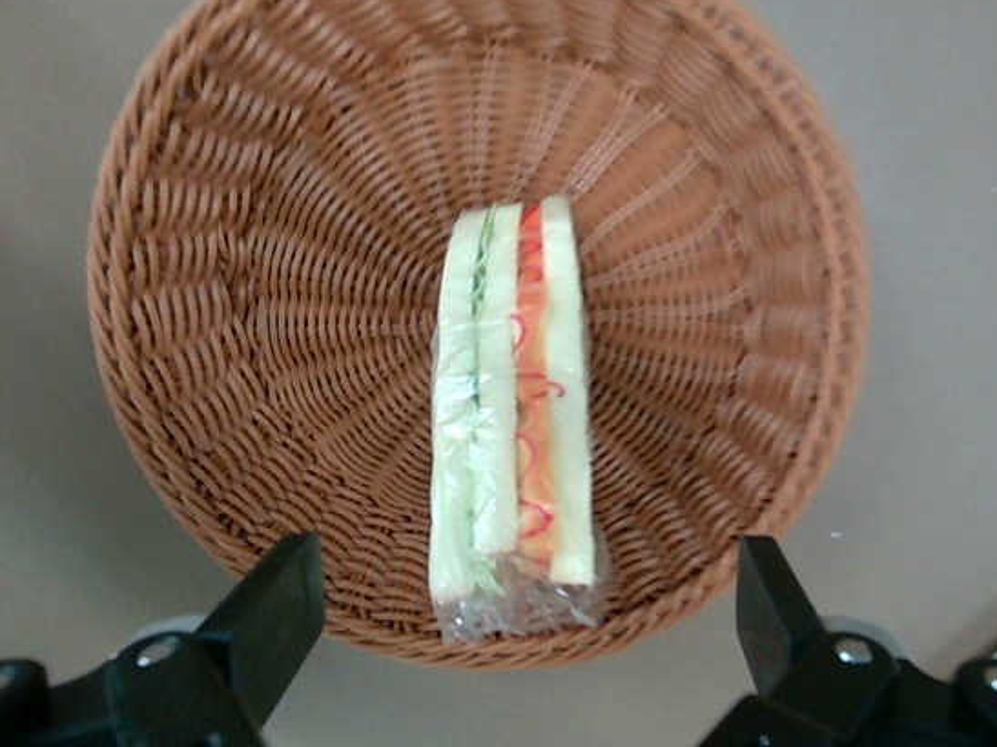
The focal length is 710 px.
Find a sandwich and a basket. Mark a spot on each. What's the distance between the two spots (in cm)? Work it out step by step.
Sandwich: at (511, 430), depth ~ 22.7 cm
Basket: at (201, 199), depth ~ 27.9 cm
Difference across the image ~ 15.3 cm
Depth difference = 27.9 - 22.7 = 5.2 cm
Distance = sqrt(difference across the image**2 + depth difference**2) = sqrt(15.3**2 + 5.2**2) = 16.2 cm
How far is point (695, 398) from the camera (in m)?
0.308
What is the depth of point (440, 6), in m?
0.263
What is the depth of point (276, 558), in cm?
13.2
